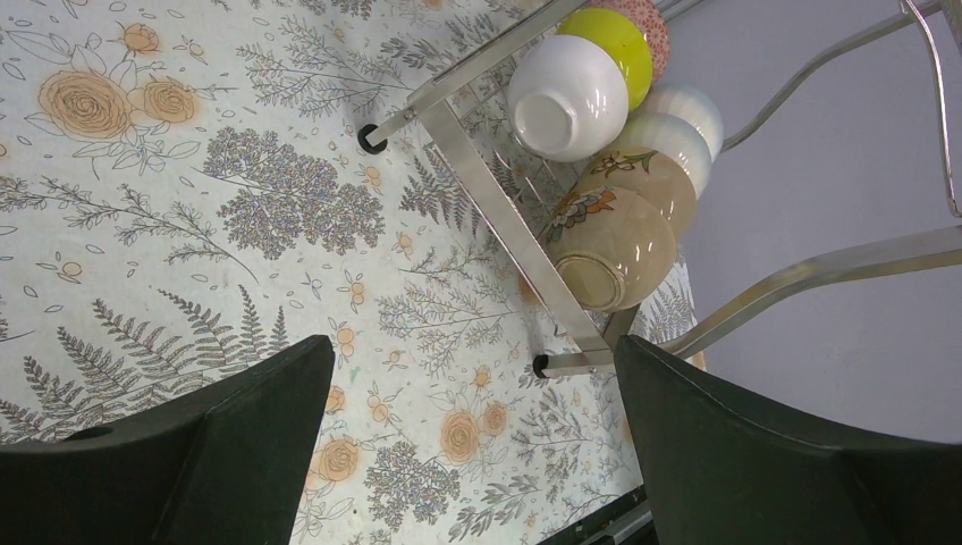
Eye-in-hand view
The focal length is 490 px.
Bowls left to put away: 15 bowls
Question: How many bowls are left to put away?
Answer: There are 15 bowls left to put away.

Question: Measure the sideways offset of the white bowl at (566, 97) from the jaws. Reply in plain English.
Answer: 2.7 inches right to line up with the white bowl at (566, 97).

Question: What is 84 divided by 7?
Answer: It is 12

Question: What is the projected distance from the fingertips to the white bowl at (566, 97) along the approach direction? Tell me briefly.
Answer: Close to 11.2 inches.

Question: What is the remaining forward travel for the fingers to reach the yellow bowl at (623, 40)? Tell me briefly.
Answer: Estimated 14.3 inches.

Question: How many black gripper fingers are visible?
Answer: Two fingers

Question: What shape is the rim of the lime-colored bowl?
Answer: The rim of the lime-colored bowl is round.

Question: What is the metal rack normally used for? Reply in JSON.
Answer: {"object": "metal rack", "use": "holding and drying dishes"}

